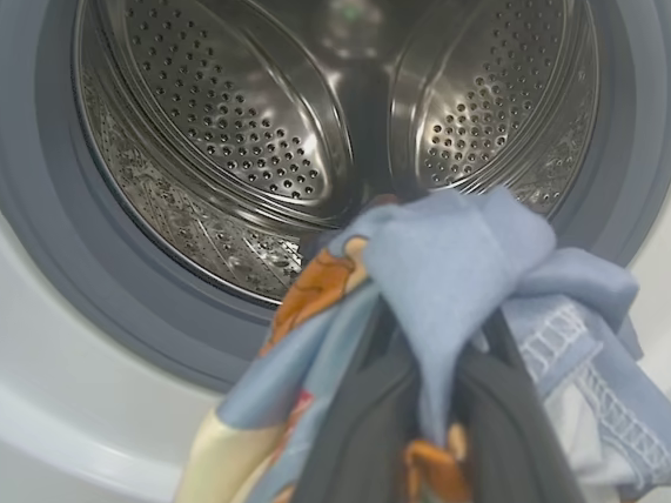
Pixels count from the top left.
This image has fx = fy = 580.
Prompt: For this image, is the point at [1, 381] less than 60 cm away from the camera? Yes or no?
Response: Yes.

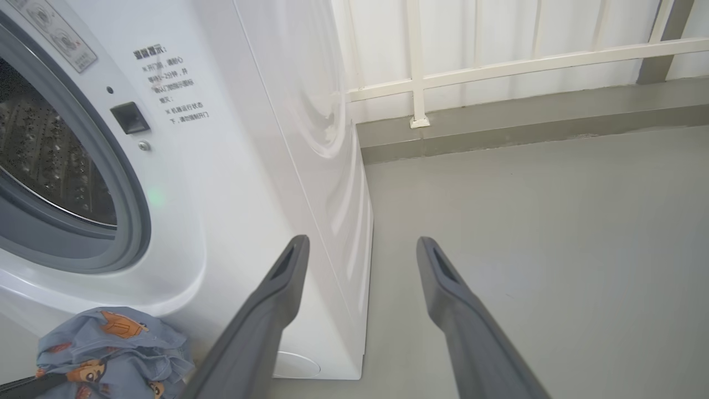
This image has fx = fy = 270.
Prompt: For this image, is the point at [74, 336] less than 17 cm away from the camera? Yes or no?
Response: No.

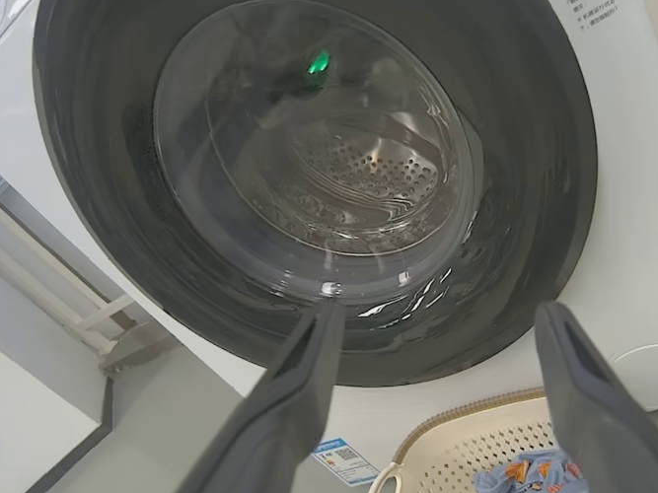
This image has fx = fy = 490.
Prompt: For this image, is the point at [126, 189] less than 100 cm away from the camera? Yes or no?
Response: Yes.

